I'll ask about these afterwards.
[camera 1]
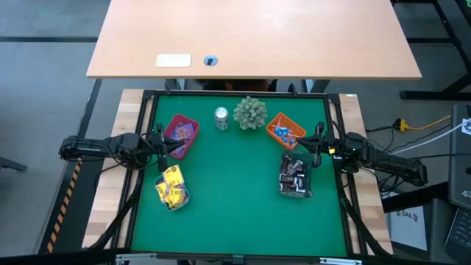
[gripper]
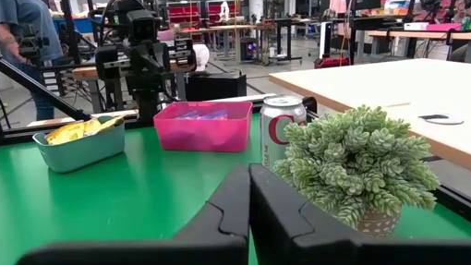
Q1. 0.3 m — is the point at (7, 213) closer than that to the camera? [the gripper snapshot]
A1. No.

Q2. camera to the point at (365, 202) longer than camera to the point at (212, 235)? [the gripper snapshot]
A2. Yes.

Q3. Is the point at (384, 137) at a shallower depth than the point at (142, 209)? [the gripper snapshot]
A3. Yes.

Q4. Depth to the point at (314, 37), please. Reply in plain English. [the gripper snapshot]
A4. The point at (314, 37) sits about 4.796 m away.

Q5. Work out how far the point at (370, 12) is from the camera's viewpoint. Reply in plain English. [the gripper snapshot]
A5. It's roughly 3.381 m from the lens.

